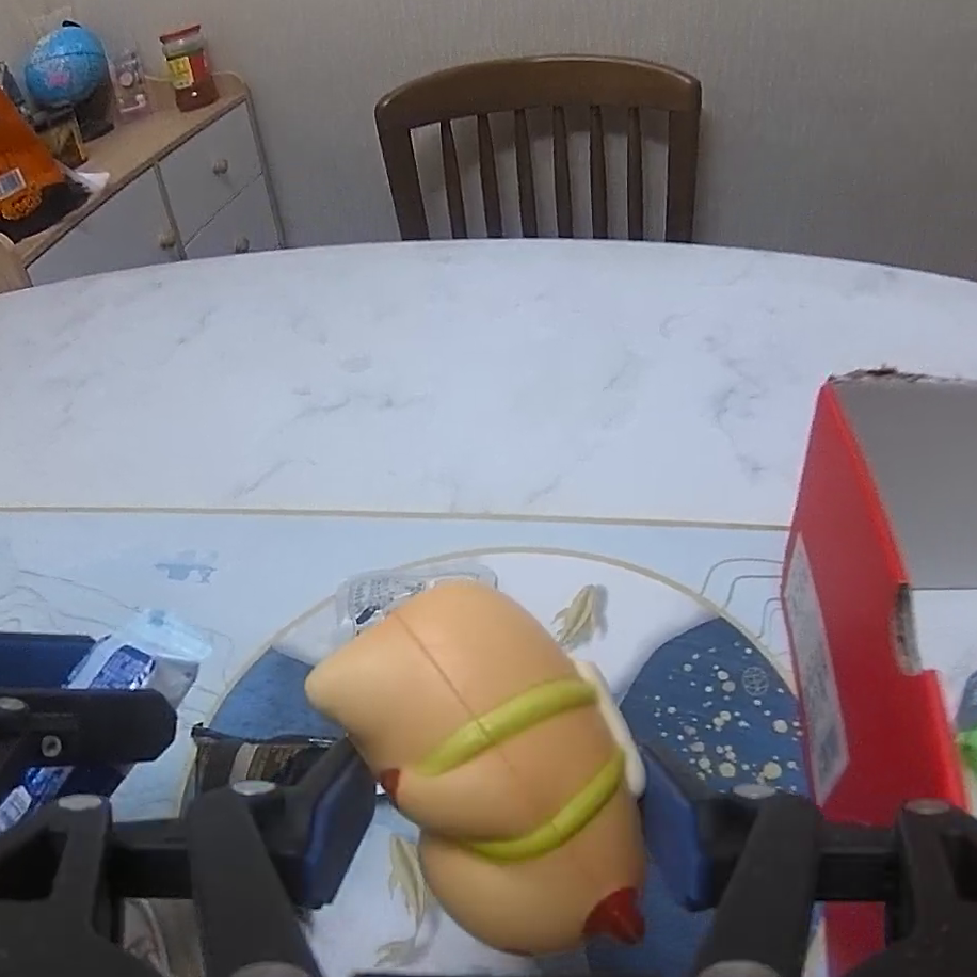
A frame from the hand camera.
> what depth is the toy hot dog at column 469, row 715 at
A: 17 in
B: 34 in
C: 9 in
D: 5 in
D
> Wider than 0.7 in? I mean the toy hot dog at column 469, row 715.
A: Yes
B: No
A
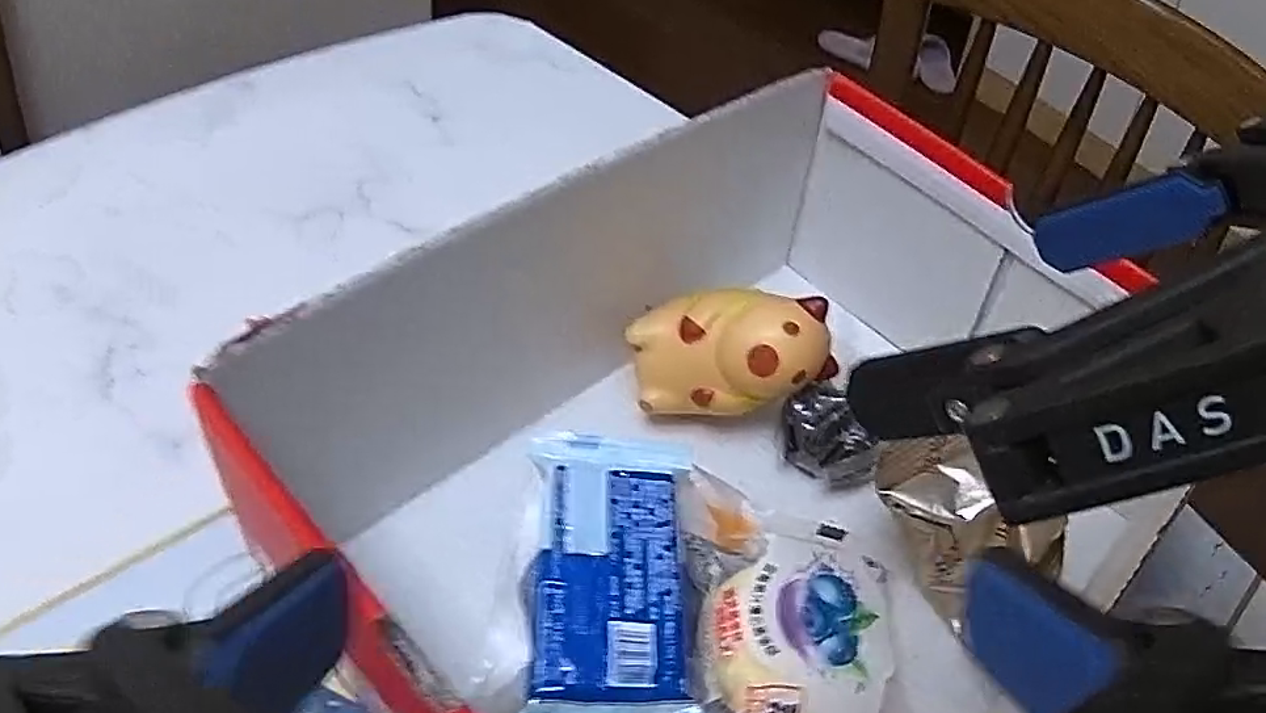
> what depth is the blue snack at column 608, row 600 at
A: 5 in
B: 10 in
B
> Wider than 0.8 in? I mean the yellow toy pig at column 710, row 352.
A: No
B: Yes
B
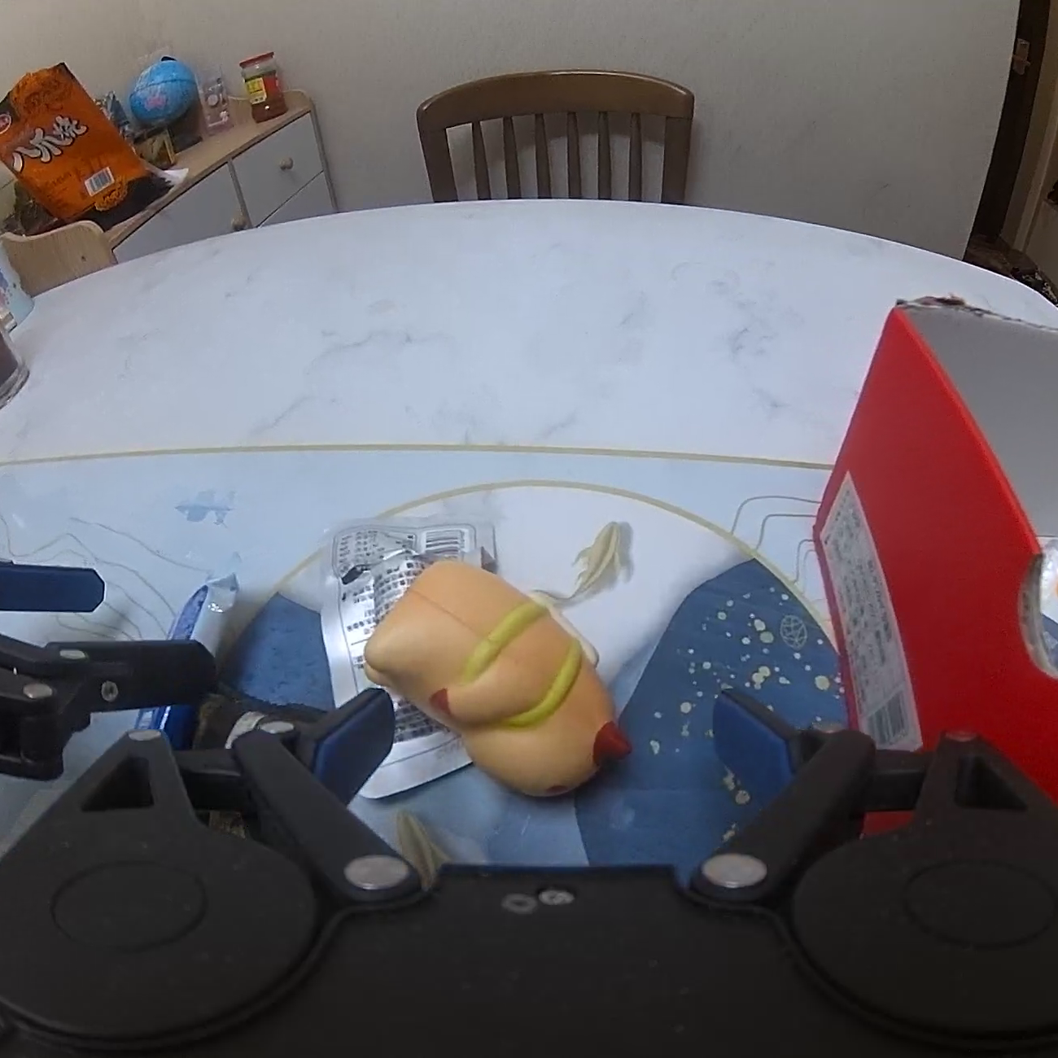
> what depth is the toy hot dog at column 469, row 648 at
A: 25 in
B: 12 in
C: 3 in
D: 6 in
D
